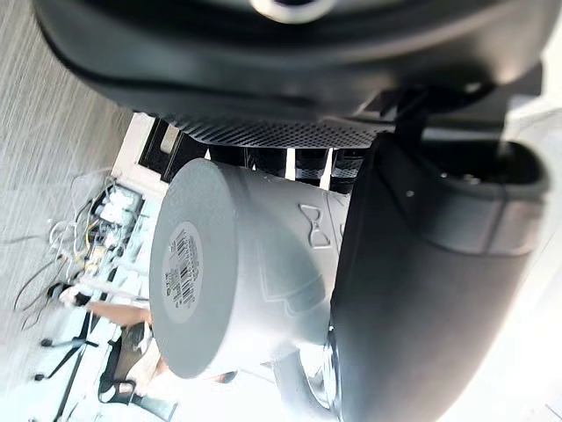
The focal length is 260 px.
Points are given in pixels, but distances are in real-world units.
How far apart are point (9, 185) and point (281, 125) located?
137.9cm

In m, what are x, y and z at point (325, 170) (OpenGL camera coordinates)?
(0.016, 0.027, -0.134)

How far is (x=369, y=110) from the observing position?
0.05 m

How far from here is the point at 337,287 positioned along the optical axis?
67 millimetres

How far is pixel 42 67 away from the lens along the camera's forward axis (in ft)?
2.87

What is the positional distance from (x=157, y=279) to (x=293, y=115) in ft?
0.29

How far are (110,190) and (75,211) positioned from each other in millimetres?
228

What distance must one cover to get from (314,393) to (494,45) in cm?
9.4

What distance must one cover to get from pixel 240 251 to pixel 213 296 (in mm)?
17

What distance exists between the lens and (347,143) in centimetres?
8.0

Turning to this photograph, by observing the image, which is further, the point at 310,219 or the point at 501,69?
the point at 310,219

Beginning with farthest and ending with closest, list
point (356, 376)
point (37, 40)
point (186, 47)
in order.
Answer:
point (37, 40) > point (356, 376) > point (186, 47)

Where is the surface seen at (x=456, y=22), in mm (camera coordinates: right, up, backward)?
(23, 29, -37)

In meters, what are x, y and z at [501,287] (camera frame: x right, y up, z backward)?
(0.039, -0.012, -0.049)

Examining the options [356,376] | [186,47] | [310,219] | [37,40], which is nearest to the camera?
[186,47]

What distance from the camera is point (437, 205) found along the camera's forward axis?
0.04m

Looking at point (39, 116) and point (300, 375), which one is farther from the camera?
point (39, 116)

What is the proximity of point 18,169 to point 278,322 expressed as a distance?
137.9 centimetres

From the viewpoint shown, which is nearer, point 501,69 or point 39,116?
point 501,69

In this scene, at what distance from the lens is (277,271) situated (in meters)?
0.08

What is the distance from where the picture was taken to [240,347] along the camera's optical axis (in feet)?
0.25

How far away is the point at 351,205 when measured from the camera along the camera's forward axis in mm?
62

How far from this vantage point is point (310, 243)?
0.282ft
